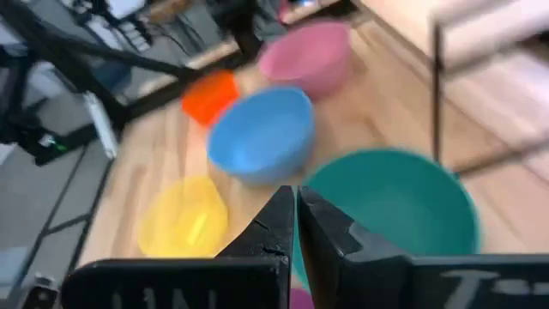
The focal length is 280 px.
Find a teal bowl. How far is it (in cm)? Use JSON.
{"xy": [395, 202], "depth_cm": 27.5}
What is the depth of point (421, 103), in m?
0.37
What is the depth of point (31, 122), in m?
0.68
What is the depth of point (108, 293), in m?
0.03
